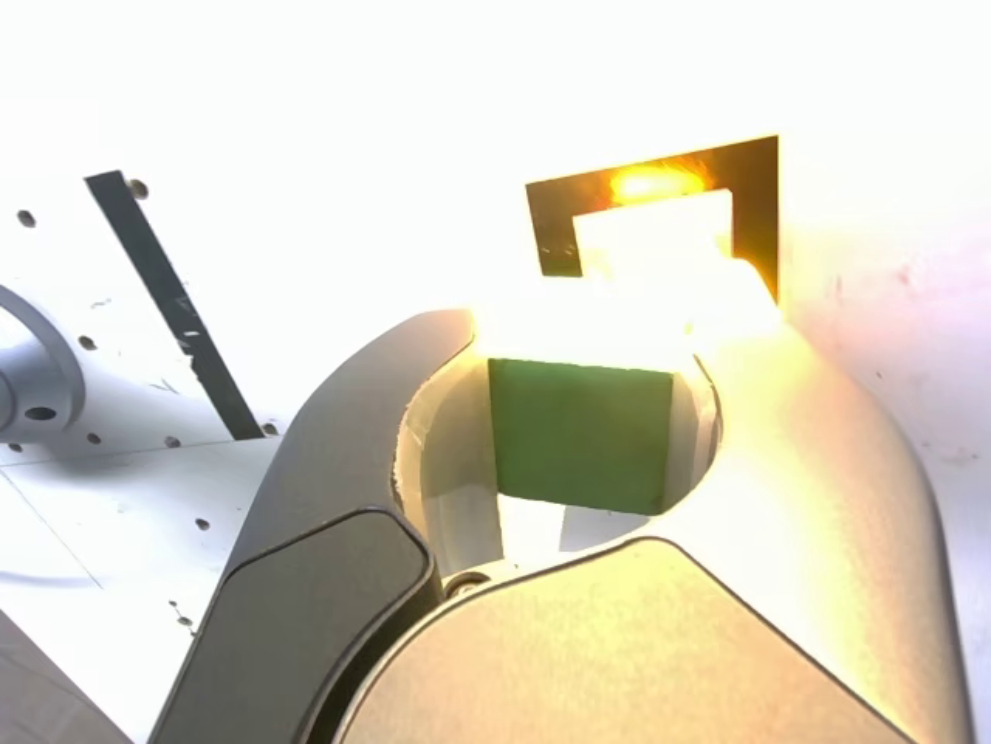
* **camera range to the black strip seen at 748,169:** 231 mm
